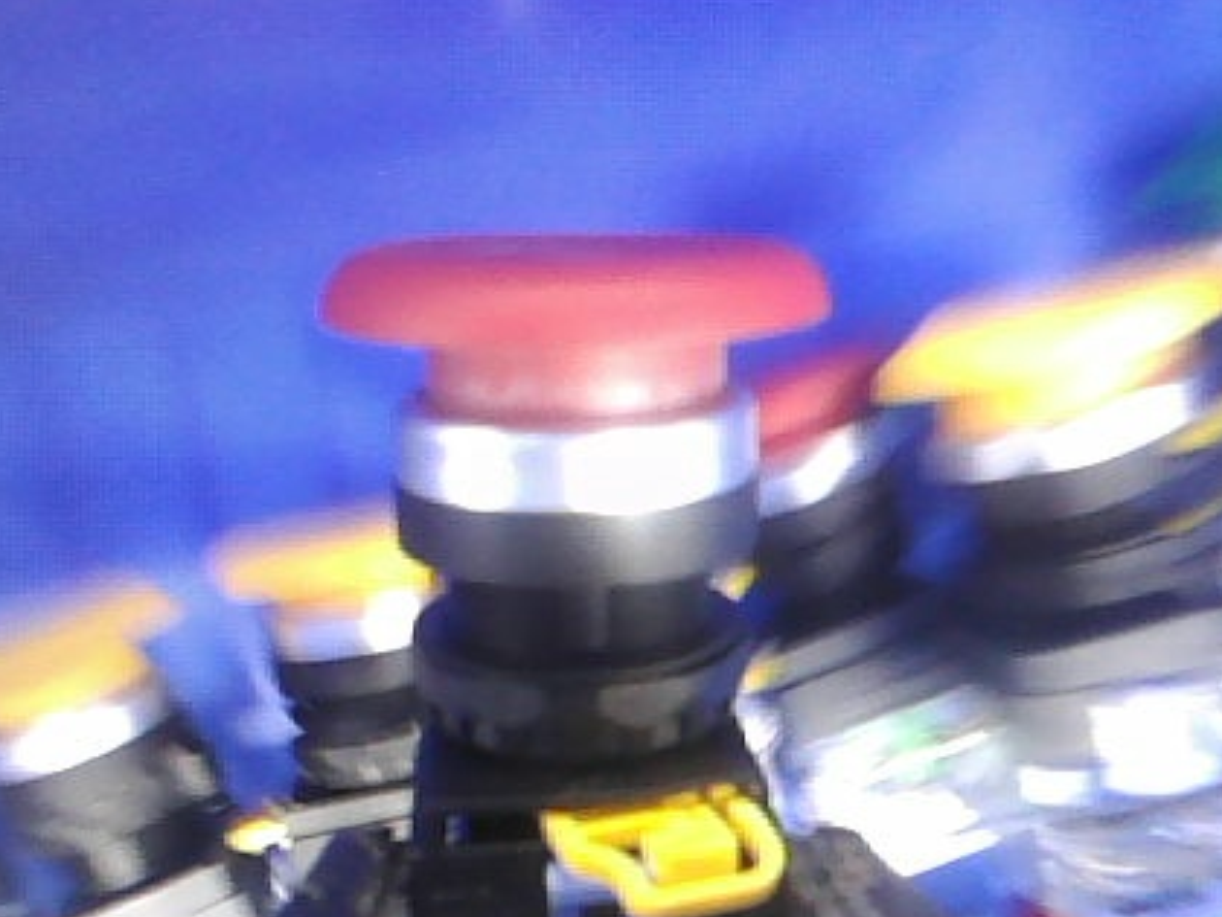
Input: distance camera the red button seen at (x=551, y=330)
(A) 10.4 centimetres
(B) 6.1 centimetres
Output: (A) 10.4 centimetres
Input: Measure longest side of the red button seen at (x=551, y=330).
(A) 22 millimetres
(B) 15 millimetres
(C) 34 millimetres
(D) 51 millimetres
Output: (C) 34 millimetres
